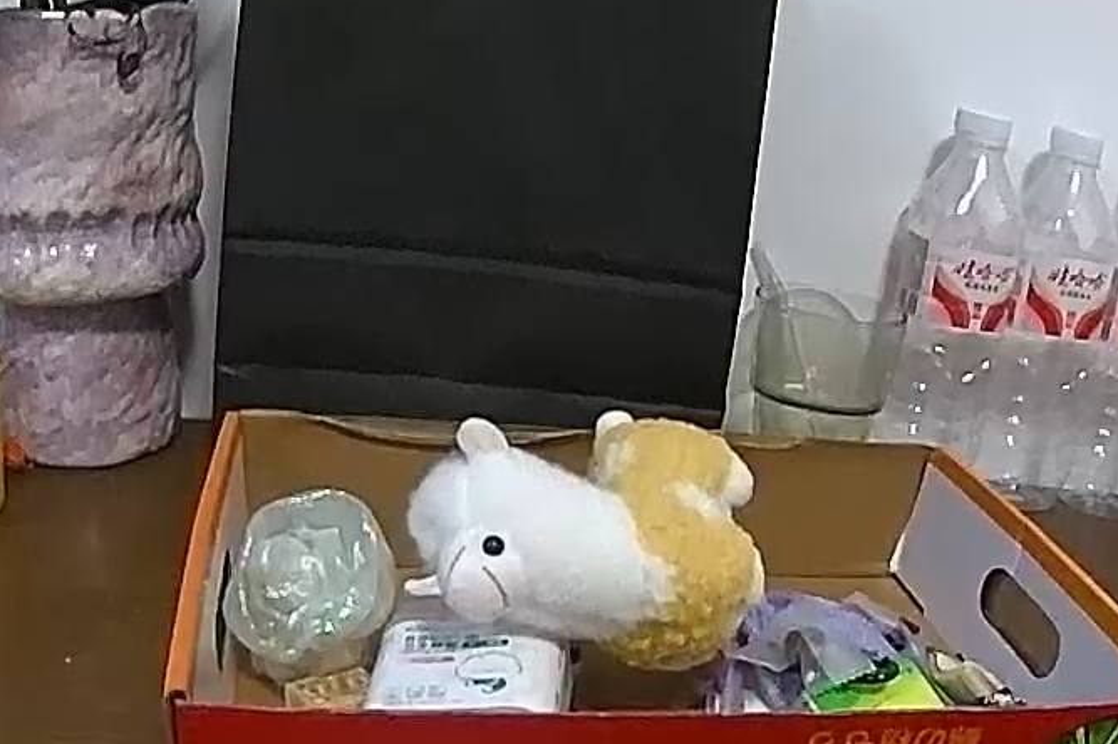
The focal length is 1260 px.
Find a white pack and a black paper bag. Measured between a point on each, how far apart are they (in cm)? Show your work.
White pack: at (473, 664), depth ≈ 40.1 cm
Black paper bag: at (500, 136), depth ≈ 56.7 cm
Difference across the image ≈ 22.9 cm
Depth difference = 56.7 − 40.1 = 16.6 cm
Total distance = √(difference across the image² + depth difference²) = √(22.9² + 16.6²) = 28.3 cm
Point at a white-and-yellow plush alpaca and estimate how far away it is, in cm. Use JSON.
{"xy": [572, 548], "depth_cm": 39.7}
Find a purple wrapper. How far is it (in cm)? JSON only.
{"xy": [783, 630], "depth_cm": 44.7}
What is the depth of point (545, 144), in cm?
56.8
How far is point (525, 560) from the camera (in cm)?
39.3
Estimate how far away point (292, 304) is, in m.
0.598
